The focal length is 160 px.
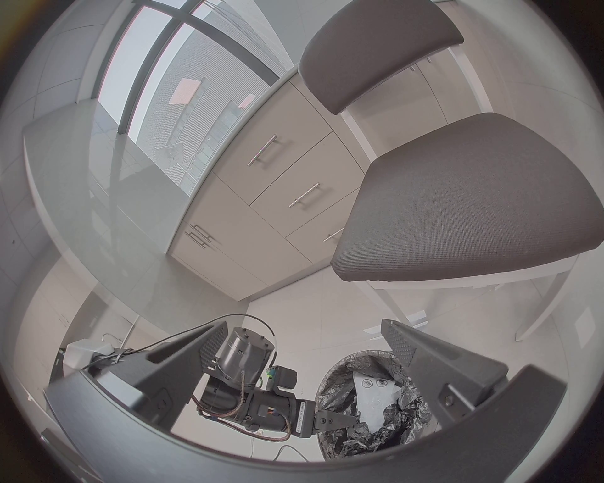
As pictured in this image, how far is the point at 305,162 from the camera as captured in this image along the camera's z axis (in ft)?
1.77

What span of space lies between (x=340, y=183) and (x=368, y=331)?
0.56 metres

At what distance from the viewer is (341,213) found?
2.168 ft

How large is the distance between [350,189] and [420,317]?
51.4 cm

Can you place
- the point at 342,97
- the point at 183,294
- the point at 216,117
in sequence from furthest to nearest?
the point at 183,294, the point at 216,117, the point at 342,97

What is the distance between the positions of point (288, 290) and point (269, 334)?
0.31m

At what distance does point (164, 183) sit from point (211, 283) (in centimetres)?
98.9

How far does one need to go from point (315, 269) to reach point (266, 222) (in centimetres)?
42.7

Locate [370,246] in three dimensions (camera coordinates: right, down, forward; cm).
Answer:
(8.7, 0.4, 19.6)

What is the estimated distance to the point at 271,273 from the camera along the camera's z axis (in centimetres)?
95.5

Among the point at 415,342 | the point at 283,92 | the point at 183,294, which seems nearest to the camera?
the point at 415,342

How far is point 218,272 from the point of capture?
1.02m

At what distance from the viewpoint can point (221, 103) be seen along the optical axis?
74.2 centimetres

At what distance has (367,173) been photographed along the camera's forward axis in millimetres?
367

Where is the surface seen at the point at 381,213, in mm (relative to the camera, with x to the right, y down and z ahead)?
(117, -43, 222)

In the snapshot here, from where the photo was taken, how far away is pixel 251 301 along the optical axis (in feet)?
4.36

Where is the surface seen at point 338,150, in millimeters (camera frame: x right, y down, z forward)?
(126, -312, 502)

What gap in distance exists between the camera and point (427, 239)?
0.455 feet

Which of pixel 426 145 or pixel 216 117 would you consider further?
pixel 216 117

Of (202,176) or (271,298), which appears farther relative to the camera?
(271,298)

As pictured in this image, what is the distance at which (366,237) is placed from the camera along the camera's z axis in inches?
8.30

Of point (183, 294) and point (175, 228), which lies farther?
point (183, 294)

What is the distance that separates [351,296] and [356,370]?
1.425 feet
